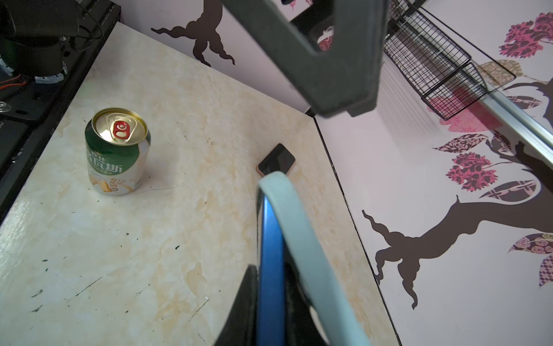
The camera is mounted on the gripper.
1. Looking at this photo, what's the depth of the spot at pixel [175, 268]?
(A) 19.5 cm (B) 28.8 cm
(B) 28.8 cm
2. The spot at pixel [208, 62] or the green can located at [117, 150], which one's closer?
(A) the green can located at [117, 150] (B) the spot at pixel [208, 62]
(A) the green can located at [117, 150]
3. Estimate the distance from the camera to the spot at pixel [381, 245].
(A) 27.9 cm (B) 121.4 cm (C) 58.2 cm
(C) 58.2 cm
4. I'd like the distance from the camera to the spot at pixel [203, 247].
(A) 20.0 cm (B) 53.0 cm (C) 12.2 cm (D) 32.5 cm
(D) 32.5 cm
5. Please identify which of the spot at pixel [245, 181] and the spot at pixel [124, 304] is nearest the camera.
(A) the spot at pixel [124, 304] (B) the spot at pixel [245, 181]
(A) the spot at pixel [124, 304]
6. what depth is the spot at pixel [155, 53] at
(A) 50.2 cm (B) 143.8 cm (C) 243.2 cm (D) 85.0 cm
(A) 50.2 cm
